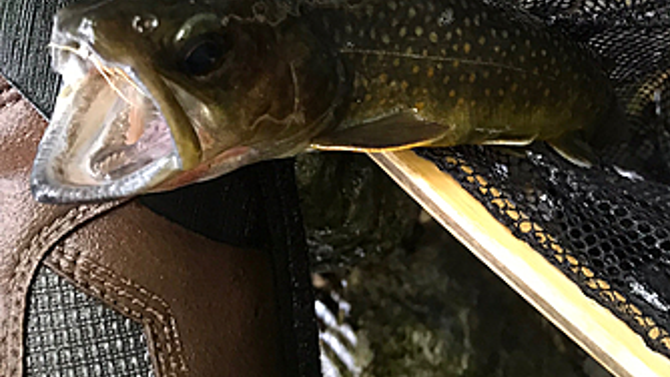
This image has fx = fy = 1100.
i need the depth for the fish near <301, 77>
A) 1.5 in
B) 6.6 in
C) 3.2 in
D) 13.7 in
D)
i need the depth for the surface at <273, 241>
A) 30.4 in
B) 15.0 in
B)
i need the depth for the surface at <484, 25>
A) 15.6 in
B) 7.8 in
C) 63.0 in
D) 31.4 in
A)
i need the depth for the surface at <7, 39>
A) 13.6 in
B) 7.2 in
A)
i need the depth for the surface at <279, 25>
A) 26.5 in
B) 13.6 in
B)
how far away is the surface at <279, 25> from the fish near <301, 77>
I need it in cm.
1.8 cm.
